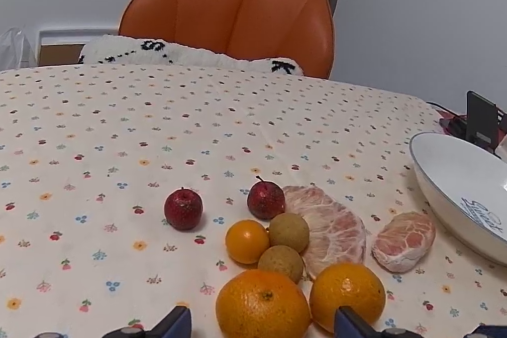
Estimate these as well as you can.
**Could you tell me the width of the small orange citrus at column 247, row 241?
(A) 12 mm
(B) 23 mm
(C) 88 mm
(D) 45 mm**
(B) 23 mm

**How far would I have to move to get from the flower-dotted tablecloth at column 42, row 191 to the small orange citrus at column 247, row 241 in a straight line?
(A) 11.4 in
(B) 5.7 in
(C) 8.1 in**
(B) 5.7 in

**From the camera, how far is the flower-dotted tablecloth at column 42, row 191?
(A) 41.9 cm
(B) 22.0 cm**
(B) 22.0 cm

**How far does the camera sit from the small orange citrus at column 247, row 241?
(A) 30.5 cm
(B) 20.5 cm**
(B) 20.5 cm

